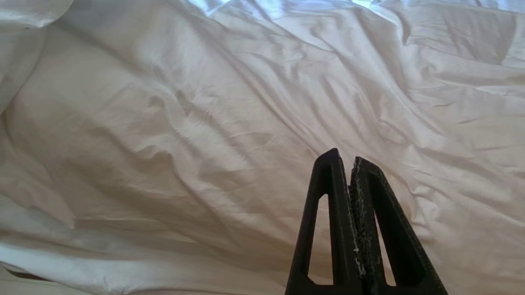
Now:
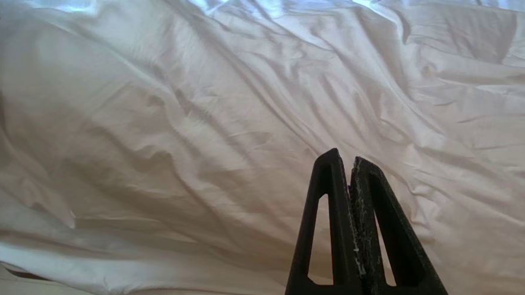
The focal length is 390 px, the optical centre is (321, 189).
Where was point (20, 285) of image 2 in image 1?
[20, 286]
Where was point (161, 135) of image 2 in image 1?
[162, 136]
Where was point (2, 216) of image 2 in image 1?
[2, 217]
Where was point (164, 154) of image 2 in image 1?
[165, 155]
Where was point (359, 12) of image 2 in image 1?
[358, 13]
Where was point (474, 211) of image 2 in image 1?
[474, 211]
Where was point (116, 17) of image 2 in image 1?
[116, 18]
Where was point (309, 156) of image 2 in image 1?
[309, 157]
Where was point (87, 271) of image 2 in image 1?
[87, 272]
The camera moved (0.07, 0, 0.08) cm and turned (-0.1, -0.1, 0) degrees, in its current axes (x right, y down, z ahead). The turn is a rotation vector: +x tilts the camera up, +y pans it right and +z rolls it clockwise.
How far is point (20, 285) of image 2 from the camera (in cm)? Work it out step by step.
In image 1: (20, 286)
Lens distortion: small
With the camera's turn undone = (20, 286) rotated by (0.1, 0.1, 0) degrees = (21, 285)
Parallax in x = 21 - 20 = 1 px, too small to triangulate
Depth ≈ 90.8 cm
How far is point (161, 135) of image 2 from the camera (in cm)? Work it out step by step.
In image 1: (162, 136)
Lens distortion: small
With the camera's turn undone = (162, 136) rotated by (0.1, 0.1, 0) degrees = (163, 135)
Parallax in x = 163 - 161 = 2 px, too small to triangulate
Depth ≈ 41.0 cm
